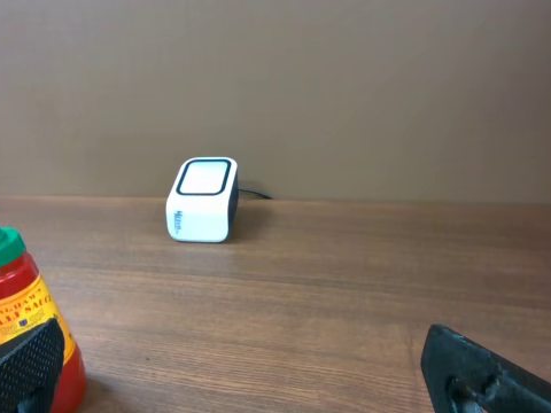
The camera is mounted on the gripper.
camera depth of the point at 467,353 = 3.2 inches
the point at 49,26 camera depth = 22.5 inches
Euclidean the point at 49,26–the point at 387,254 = 24.6 inches
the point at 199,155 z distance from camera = 25.1 inches
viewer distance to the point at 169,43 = 22.1 inches
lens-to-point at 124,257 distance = 19.3 inches
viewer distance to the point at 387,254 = 19.0 inches
